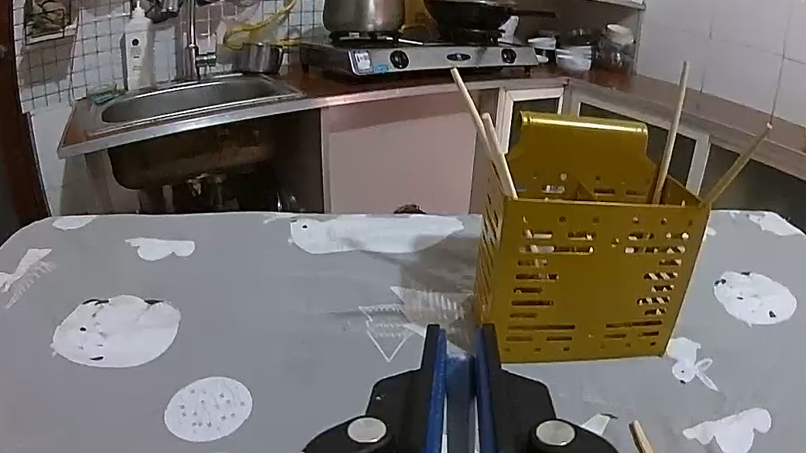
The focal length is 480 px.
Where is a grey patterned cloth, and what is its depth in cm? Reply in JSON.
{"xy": [117, 349], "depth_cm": 28.9}
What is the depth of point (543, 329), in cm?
33.2
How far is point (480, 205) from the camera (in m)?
1.613
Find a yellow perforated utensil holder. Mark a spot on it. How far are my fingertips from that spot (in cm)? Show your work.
Where the fingertips would meet: pixel (458, 347), depth ≈ 13.1 cm
Yellow perforated utensil holder: pixel (585, 269), depth ≈ 31.2 cm
Ahead = object depth - fingertip depth = 31.2 - 13.1 = 18.1 cm
Right of the fingertips ≈ 8.5 cm
Down from the fingertips ≈ -0.4 cm
Distance = √(ahead² + right² + down²) = √(18.1² + 8.5² + (-0.4)²) = 20.0 cm
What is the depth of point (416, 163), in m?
1.387
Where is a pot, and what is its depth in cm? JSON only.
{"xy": [362, 3], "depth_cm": 121.8}
